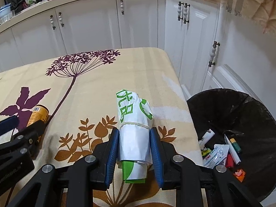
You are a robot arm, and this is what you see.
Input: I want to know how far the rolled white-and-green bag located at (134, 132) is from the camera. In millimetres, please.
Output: It's roughly 111 mm from the lens.
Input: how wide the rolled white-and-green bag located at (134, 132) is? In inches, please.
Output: Around 0.9 in, I'd say.
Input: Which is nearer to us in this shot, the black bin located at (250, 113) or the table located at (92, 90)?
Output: The table, it seems.
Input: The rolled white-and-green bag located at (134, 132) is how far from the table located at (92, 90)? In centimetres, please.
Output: About 12.7 cm.
